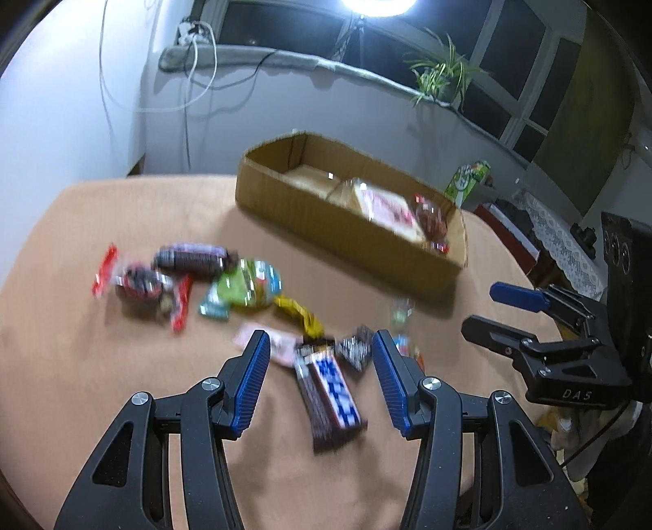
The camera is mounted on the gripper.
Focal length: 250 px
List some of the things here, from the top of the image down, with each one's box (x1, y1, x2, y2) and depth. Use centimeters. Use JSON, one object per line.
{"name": "green potted plant", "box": [405, 29, 482, 106], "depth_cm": 51.2}
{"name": "cardboard box", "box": [236, 133, 467, 301], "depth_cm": 21.9}
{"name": "green snack package", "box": [444, 161, 491, 208], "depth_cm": 80.1}
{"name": "red clear candy wrapper", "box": [414, 194, 449, 254], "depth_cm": 28.3}
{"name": "red clear candy wrapper", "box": [92, 244, 192, 333], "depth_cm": 15.0}
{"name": "green snack package", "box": [198, 259, 282, 320], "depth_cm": 19.1}
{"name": "yellow wrapped candy", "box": [274, 295, 325, 339], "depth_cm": 18.6}
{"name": "black silver wrapped candy", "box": [335, 325, 373, 372], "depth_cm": 18.0}

